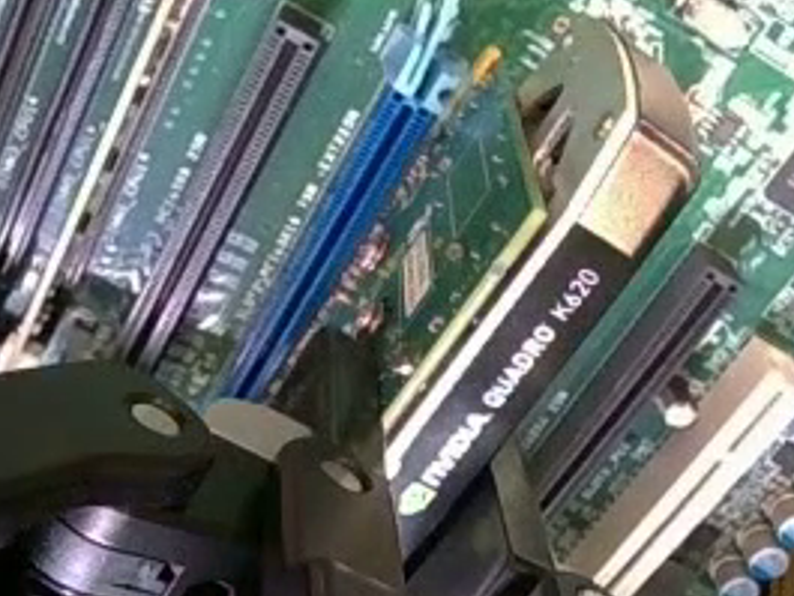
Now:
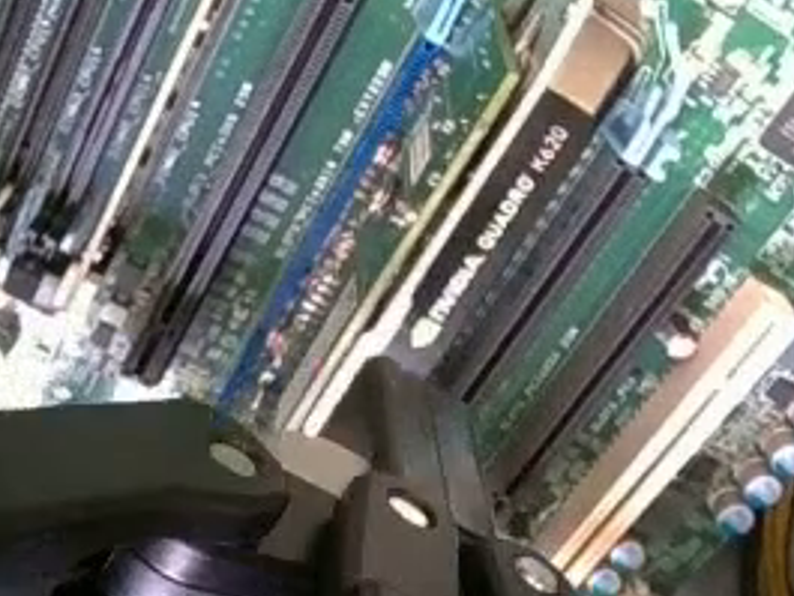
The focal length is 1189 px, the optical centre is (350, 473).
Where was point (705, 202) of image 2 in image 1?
[706, 259]
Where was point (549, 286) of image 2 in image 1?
hidden
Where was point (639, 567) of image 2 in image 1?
out of view
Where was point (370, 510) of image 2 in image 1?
moved
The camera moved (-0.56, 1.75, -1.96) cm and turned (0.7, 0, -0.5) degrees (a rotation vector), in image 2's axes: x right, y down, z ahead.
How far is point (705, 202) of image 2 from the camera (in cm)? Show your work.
In image 1: (706, 259)
Lens distortion: small
Without the rotation = (706, 259) rotated by (-0.7, 0, 0.5) degrees = (707, 277)
Shift in y = 277 − 202 = 75 px
Pixels from centre = 277 − 473 = -196 px
Depth = (focal length × move down − pixels from centre × move ahead) ÷ shift = (1189 × 1.75 − (-196) × (-1.96)) ÷ 75 = (2080.75 − 384.16) ÷ 75 = 1696.59 ÷ 75 = 22.6 cm
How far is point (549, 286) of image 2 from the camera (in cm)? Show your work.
In image 1: hidden, so can't triangulate
Estimated depth ≈ 22.9 cm
